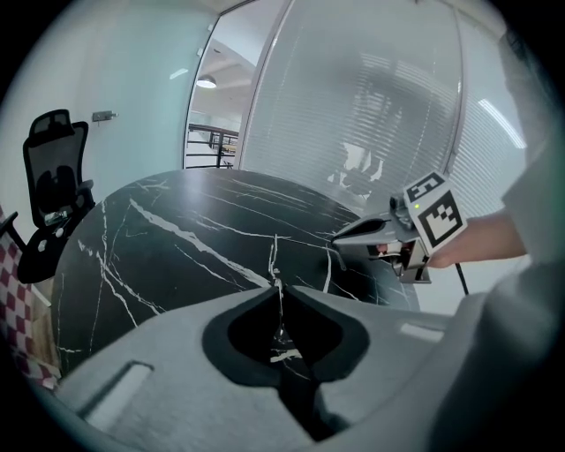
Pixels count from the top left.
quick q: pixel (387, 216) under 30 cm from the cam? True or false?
true
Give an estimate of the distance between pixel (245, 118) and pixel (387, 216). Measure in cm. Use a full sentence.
Measured point to point, pixel (245, 118) and pixel (387, 216) are 92.4 cm apart.
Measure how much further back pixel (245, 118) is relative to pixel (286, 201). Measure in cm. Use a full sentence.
Taking pixel (286, 201) as the reference, pixel (245, 118) is farther away by 29.1 cm.
